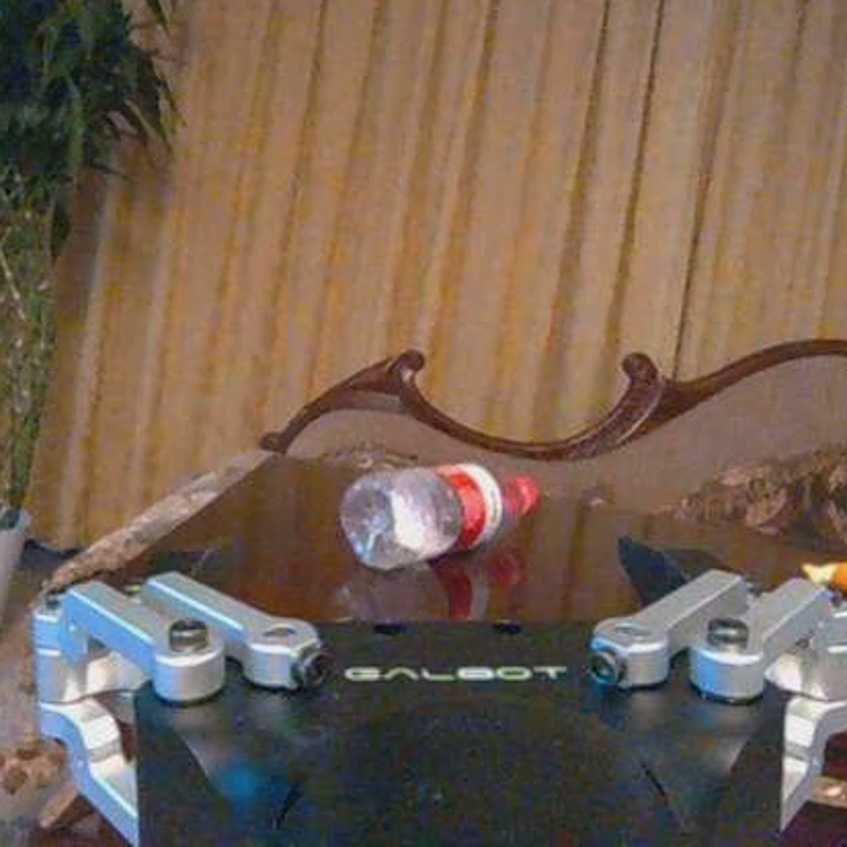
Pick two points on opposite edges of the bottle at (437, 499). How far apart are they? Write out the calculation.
Real size ≈ 5.9 cm
Edges: (430, 468), (450, 550)
Apparent size = √((450 - 430)² + (550 - 468)²) = 84 px
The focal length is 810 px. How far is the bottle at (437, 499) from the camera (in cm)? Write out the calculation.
Distance = focal length × real size / apparent size = 810 × 5.9 / 84 = 56.9 cm
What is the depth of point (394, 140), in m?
2.48
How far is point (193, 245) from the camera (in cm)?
253.5
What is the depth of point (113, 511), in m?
2.57
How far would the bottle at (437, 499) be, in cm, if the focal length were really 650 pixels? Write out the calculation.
Distance = focal length × real size / apparent size = 650 × 5.9 / 84 = 45.7 cm
